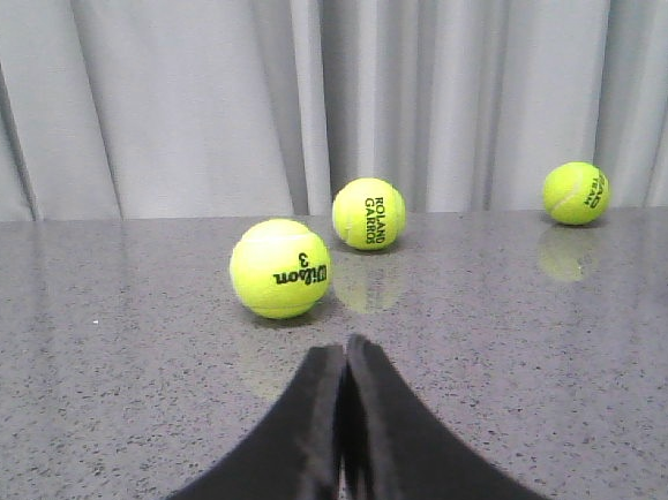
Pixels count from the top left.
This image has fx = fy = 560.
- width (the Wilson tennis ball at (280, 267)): 0.068 m.
